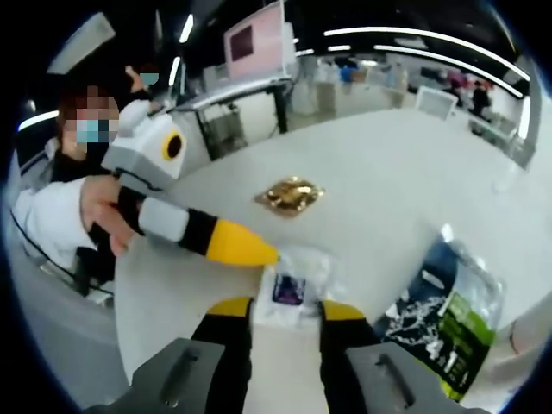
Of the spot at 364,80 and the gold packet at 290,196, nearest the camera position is the gold packet at 290,196.
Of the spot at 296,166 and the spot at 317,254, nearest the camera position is the spot at 317,254.
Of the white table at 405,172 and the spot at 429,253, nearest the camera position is the spot at 429,253.
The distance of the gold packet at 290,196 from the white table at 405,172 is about 182 millimetres.
